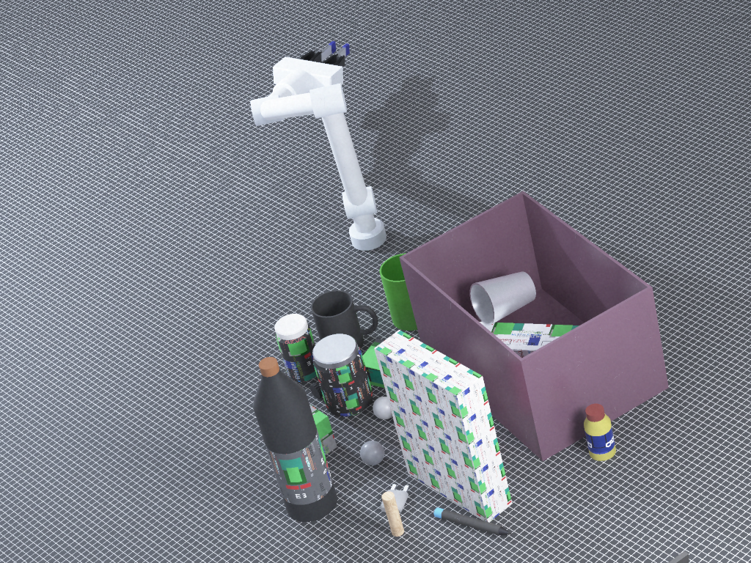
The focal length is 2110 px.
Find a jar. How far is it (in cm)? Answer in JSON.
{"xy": [342, 375], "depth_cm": 361.1}
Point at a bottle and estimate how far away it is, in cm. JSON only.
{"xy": [293, 445], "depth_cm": 338.4}
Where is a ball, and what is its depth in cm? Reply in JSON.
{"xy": [382, 408], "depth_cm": 362.2}
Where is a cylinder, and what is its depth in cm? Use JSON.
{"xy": [392, 514], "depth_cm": 338.6}
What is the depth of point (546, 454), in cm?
348.2
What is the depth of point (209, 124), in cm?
451.8
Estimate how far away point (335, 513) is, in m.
3.489
